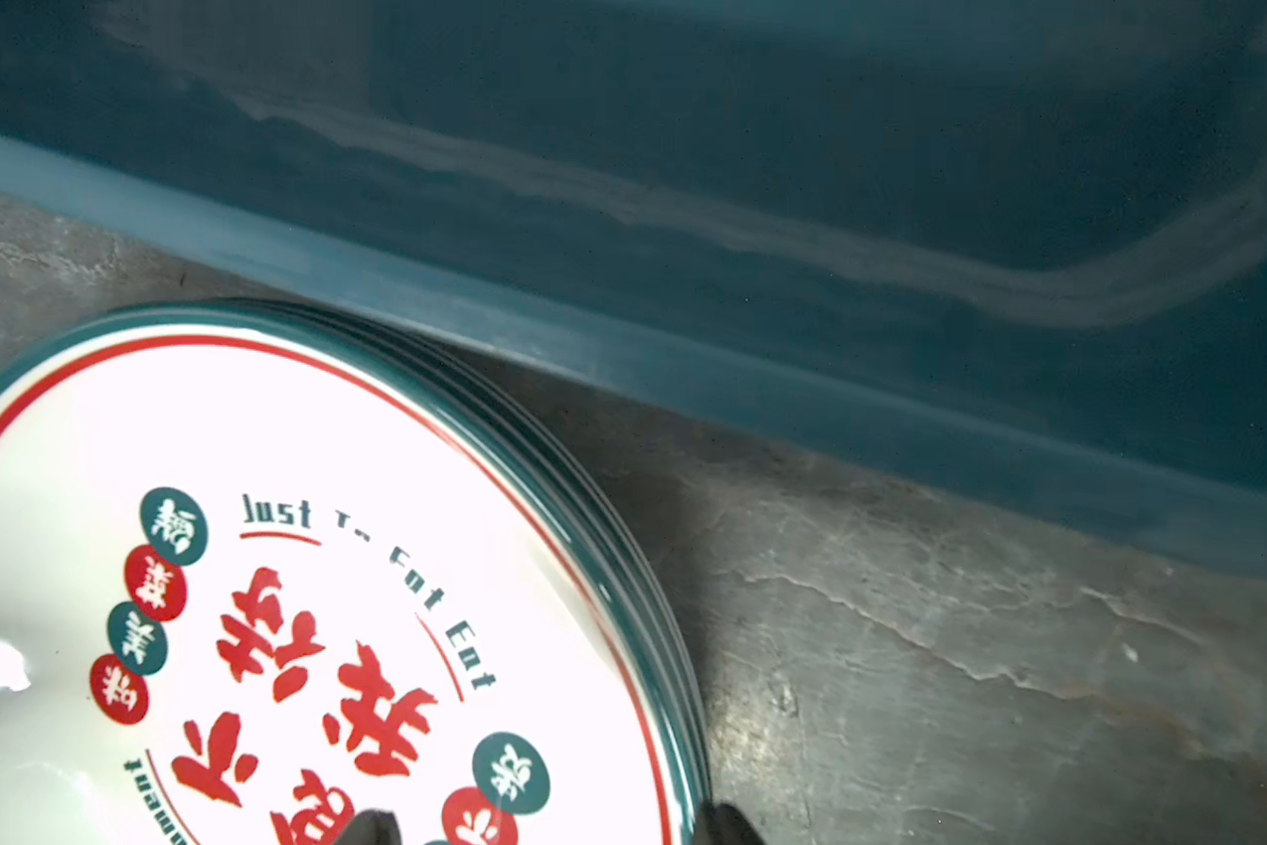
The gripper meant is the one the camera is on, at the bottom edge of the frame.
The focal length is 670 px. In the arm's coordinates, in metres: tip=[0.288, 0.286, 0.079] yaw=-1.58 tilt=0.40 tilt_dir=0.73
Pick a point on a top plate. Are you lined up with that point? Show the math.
Top plate: pixel (296, 604)
Going straight down, the gripper lands at: (584, 708)
Error right in the picture ≈ -0.070 m
Error up in the picture ≈ 0.008 m
Picture right, in the arm's axes = (cos(yaw), sin(yaw)) = (cos(-1.58), sin(-1.58)) = (-0.009, -1.000)
Picture up, in the arm's axes = (-sin(yaw), cos(yaw)) = (1.000, -0.009)
Move = error right × picture right + error up × picture up = -0.070 × (-0.009, -1.000) + 0.008 × (1.000, -0.009) = (0.009, 0.070) m
Goal = tip + move = (0.288, 0.286) + (0.009, 0.070) = (0.297, 0.356) m
Length of the move = √(0.009² + 0.070²) = 0.071 m
Lined up (within 0.02 m)? 0.071 ≥ 0.02, so no
